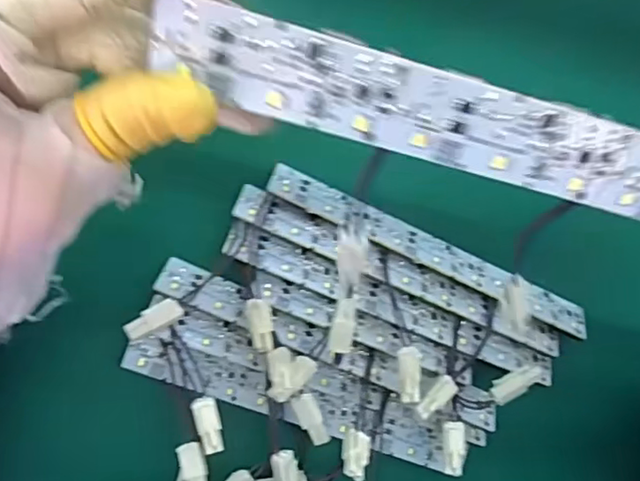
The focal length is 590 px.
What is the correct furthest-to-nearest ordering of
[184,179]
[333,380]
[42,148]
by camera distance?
[184,179], [333,380], [42,148]

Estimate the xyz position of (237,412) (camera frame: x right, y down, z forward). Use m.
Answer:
(-0.044, 0.091, 0.307)

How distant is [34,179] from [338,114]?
79 mm

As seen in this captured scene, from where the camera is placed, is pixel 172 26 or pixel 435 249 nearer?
pixel 172 26

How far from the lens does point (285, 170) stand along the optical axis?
32.0 centimetres

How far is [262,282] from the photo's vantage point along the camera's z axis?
0.31 m

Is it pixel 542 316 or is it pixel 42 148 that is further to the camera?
pixel 542 316

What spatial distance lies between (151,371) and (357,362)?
0.11 metres

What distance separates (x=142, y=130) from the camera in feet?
0.51

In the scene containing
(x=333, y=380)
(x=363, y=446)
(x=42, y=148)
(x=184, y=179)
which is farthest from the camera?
(x=184, y=179)

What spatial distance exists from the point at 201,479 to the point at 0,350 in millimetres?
119

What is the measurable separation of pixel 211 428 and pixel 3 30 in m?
0.20

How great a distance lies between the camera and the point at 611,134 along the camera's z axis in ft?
0.54

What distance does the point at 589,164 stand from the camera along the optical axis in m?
0.17

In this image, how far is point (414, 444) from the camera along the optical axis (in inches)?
12.60

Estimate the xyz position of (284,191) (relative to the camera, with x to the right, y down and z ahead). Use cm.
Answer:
(-1.8, -2.4, 31.0)

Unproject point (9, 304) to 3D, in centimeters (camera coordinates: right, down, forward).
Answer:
(-9.4, 2.0, 17.8)

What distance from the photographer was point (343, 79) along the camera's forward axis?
157 millimetres

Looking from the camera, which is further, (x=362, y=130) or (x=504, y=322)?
(x=504, y=322)

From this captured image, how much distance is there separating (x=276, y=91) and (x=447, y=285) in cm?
19.4

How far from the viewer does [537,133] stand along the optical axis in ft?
0.54

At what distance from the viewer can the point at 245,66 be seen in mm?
156
